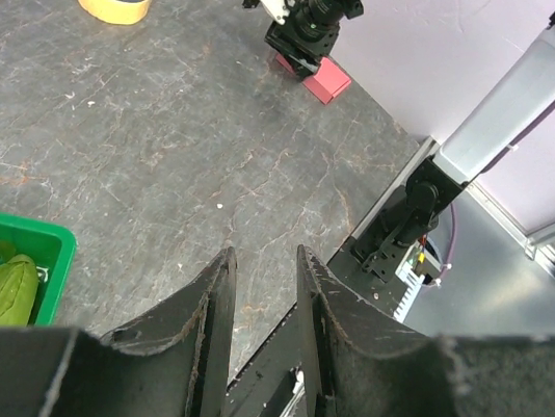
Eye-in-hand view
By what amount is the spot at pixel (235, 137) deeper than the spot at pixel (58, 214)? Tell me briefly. Looks like 172 millimeters.
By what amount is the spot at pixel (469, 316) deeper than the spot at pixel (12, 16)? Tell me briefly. Looks like 127 millimeters.
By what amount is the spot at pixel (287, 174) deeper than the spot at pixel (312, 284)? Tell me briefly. Looks like 493 millimeters.
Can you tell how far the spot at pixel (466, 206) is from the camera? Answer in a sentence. That's 780 millimeters.
